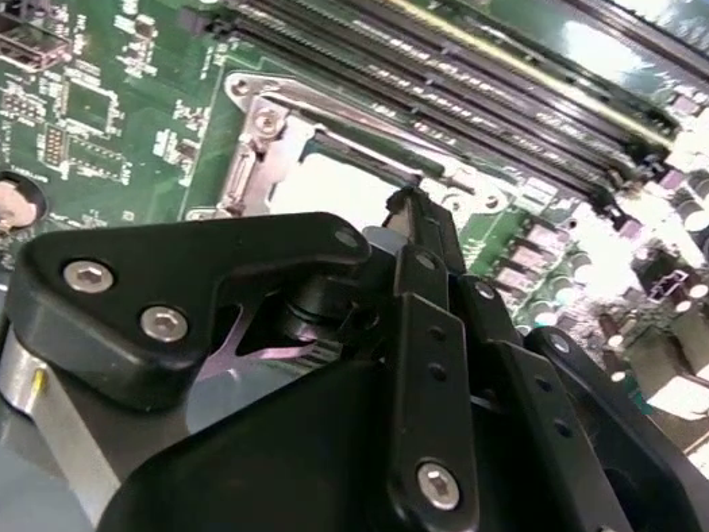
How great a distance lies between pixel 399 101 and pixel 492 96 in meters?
0.03

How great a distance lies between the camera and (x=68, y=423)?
73 mm

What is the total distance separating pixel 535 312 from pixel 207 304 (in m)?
0.16

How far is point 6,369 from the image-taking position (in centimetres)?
8.0

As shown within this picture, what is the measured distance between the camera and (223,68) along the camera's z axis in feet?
0.57

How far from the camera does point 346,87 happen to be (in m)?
0.17

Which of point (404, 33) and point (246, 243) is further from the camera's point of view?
point (404, 33)

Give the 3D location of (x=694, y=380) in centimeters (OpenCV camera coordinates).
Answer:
(13.0, 4.4, 19.7)

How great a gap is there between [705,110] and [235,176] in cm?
15.6

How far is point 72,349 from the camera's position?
7.2 cm

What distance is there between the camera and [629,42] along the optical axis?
148 millimetres

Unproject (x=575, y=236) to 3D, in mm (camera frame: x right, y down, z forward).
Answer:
(83, -11, 197)

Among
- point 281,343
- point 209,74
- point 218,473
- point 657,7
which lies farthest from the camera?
point 209,74

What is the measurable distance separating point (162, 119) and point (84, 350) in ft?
0.44

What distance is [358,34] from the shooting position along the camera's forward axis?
0.523ft

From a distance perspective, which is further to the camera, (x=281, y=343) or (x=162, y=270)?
(x=281, y=343)

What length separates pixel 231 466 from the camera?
0.06 meters

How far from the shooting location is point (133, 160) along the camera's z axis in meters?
0.20

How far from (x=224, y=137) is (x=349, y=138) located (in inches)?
1.73

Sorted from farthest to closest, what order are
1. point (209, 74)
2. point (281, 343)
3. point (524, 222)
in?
point (524, 222)
point (209, 74)
point (281, 343)

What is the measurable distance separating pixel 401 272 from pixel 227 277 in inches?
1.54

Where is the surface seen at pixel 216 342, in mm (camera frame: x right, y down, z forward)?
(-25, 14, 99)

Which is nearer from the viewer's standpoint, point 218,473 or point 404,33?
point 218,473
